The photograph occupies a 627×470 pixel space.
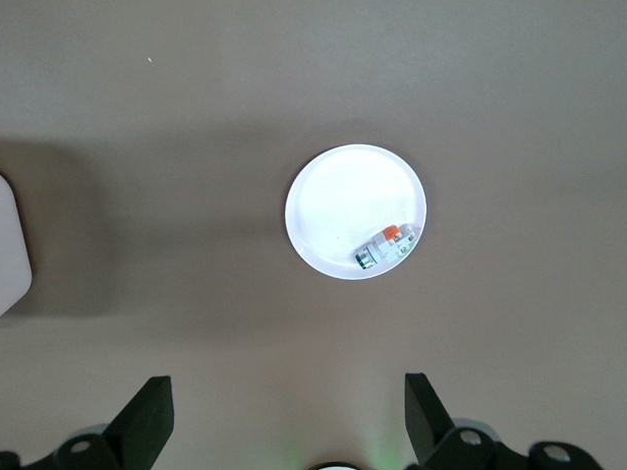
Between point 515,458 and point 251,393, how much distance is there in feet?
1.92

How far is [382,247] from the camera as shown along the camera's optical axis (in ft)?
1.68

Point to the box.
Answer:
(2, 248)

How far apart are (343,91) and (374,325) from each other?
0.34 metres

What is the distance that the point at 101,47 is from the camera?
460mm

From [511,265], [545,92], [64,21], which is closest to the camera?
[64,21]

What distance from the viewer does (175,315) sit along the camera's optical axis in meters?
0.58

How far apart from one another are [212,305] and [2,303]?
0.835ft

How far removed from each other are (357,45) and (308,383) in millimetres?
493

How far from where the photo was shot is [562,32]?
462 mm

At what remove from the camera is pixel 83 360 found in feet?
1.99

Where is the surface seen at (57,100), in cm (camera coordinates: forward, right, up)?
(47.8, -31.2, 16.5)

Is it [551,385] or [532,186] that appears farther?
[551,385]

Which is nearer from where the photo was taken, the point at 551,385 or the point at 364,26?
the point at 364,26

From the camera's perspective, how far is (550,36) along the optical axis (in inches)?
18.23

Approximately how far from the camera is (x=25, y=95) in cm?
47.5

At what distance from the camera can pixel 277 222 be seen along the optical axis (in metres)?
0.54

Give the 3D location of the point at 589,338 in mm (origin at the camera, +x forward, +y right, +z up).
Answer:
(609, 433, -162)
